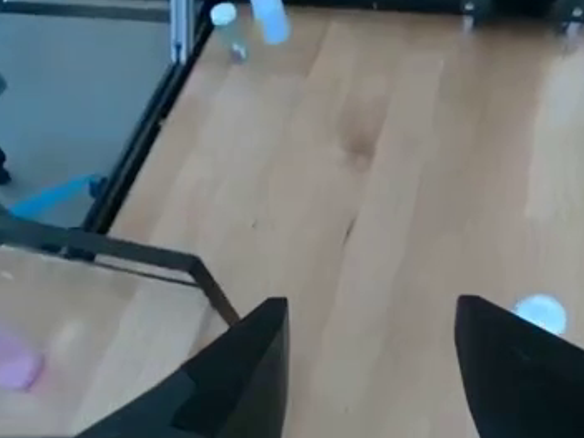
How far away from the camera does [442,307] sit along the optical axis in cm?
42.1

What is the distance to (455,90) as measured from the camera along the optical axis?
1.749 ft

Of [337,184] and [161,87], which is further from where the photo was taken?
[161,87]

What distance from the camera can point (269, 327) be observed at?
0.290 feet

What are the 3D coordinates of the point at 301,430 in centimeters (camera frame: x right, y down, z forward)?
(0.7, 15.9, 39.7)

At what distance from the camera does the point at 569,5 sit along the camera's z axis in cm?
52.0

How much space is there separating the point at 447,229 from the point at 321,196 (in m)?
0.121

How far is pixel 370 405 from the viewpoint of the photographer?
15.57 inches

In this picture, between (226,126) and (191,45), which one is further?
(191,45)

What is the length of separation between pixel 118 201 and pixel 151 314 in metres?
0.279

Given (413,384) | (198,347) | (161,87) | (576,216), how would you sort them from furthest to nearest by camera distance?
(161,87)
(576,216)
(413,384)
(198,347)

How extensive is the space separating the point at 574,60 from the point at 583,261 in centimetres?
22.7

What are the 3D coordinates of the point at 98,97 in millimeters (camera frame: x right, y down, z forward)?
(-667, -423, 1907)

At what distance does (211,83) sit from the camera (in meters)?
0.617

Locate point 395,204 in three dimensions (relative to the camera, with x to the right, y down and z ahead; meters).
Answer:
(0.095, -0.013, 0.481)

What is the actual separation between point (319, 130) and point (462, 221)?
17.6 centimetres

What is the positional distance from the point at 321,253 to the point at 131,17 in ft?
6.316

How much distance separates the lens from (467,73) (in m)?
0.541

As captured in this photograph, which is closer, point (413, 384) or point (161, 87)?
point (413, 384)

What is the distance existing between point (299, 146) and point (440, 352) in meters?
0.247

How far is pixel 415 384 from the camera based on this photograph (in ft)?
1.298

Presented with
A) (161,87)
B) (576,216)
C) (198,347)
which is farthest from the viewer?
(161,87)

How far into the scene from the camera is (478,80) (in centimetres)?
53.3
